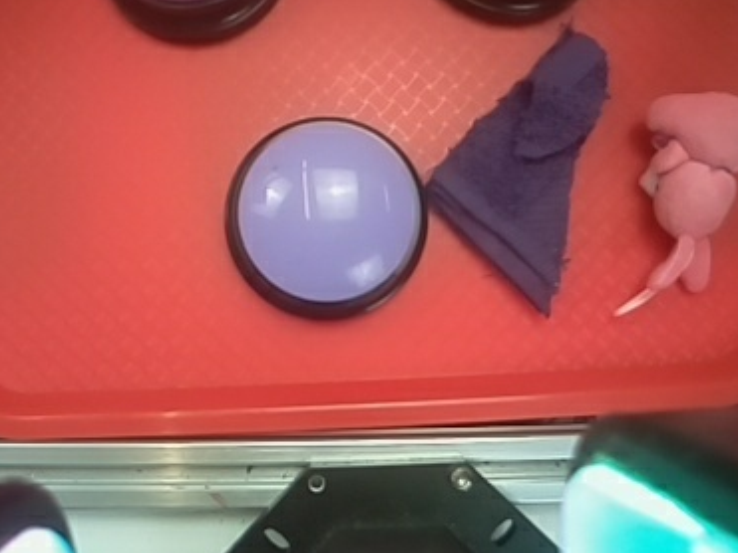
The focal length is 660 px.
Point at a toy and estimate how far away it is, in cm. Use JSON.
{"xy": [697, 180], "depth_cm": 27.0}
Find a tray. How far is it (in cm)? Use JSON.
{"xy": [26, 337], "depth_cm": 29.2}
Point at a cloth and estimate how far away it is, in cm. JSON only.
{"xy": [532, 168], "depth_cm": 28.9}
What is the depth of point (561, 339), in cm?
29.4
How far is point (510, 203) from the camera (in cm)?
28.8
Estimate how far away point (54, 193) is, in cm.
29.5
